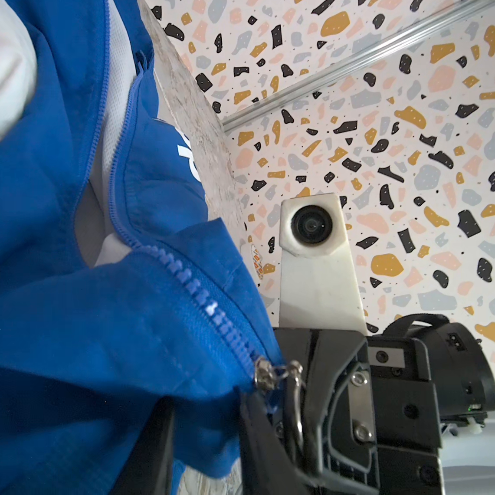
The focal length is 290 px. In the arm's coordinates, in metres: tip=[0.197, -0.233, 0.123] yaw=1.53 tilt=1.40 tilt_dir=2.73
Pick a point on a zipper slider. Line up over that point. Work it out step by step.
Zipper slider: pixel (264, 376)
Spot straight below the gripper: (203, 418)
Error right in the image: about -0.002 m
Error up in the image: about 0.009 m
Image right, in the arm's axes = (cos(yaw), sin(yaw)) = (cos(1.53), sin(1.53)) = (0.041, 0.999)
Image up, in the arm's axes = (-sin(yaw), cos(yaw)) = (-0.999, 0.041)
Move = error right * image right + error up * image up = -0.002 * (0.041, 0.999) + 0.009 * (-0.999, 0.041) = (-0.009, -0.002) m
Target = tip + move = (0.197, -0.233) + (-0.009, -0.002) = (0.188, -0.235) m
Distance to move = sqrt((-0.009)^2 + (-0.002)^2) = 0.009 m
Already lined up (within 0.02 m)? 0.009 < 0.02, so yes
